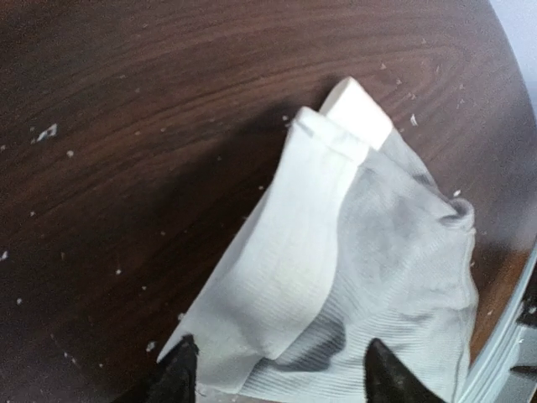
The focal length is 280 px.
Prompt: How deep is the garment at pixel column 351, row 253 relative to the fingertips, in the gripper's pointing direction?
A: 7 cm
B: 4 cm
C: 2 cm
Response: B: 4 cm

Prompt: How far across, left or right, is the garment at pixel column 351, row 253 from the jaws?
A: right 3 cm
B: left 3 cm
Response: A: right 3 cm

Prompt: in my own camera frame should I move up or down so I'm pointing straight at the garment at pixel column 351, row 253
A: down
B: up
Response: B: up

